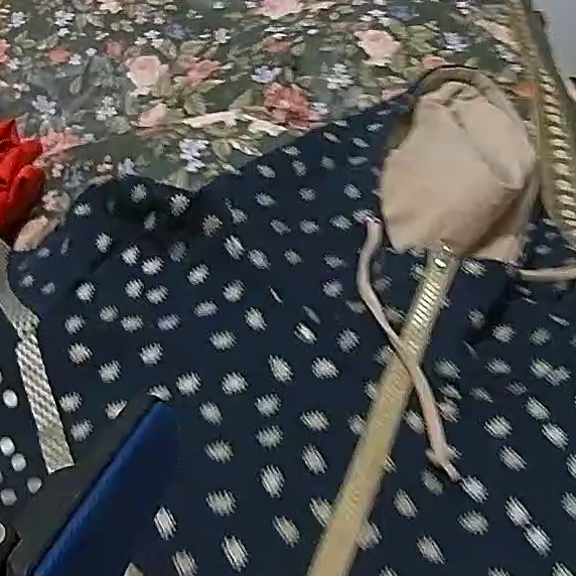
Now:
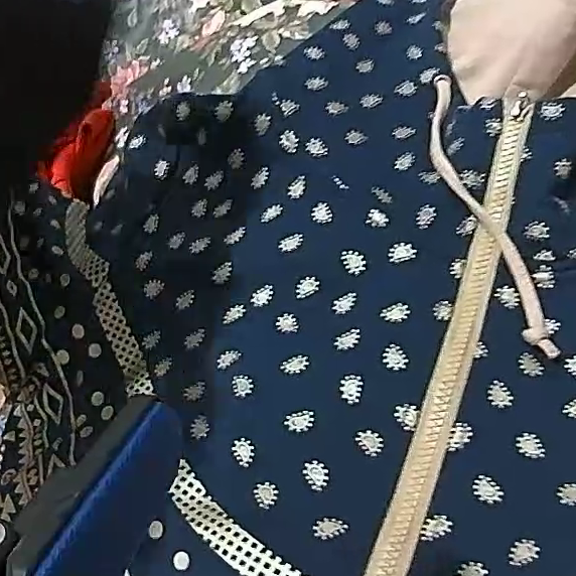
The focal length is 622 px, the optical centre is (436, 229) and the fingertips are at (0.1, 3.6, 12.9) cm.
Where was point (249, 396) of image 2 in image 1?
[172, 472]
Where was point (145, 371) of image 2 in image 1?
[62, 431]
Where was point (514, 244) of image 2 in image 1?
[425, 377]
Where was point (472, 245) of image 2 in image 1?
[387, 372]
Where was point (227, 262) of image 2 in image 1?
[157, 345]
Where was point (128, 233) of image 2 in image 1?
[60, 294]
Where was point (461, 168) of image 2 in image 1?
[385, 303]
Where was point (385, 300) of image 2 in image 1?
[305, 407]
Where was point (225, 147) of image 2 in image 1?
[168, 237]
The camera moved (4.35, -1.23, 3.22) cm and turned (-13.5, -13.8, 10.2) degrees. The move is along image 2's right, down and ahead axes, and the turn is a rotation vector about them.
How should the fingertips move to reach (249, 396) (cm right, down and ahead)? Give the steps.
In image 1: (172, 472)
Lens distortion: too large to triangulate
Depth by eye ~ 26.0 cm
Right of the camera ~ -8.3 cm
Down from the camera ~ 7.4 cm
Offset = (right, down, depth) - fingertips = (-8.3, 7.4, 26.0) - (0.1, 3.6, 12.9) = (-8.4, 3.8, 13.1) cm
Between the fingers? no
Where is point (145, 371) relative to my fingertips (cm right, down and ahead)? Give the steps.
In image 1: (62, 431)
Lens distortion: too large to triangulate
Depth by eye ~ 29.0 cm
Right of the camera ~ -15.0 cm
Down from the camera ~ 7.3 cm
Offset = (right, down, depth) - fingertips = (-15.0, 7.3, 29.0) - (0.1, 3.6, 12.9) = (-15.1, 3.7, 16.1) cm
Between the fingers? no
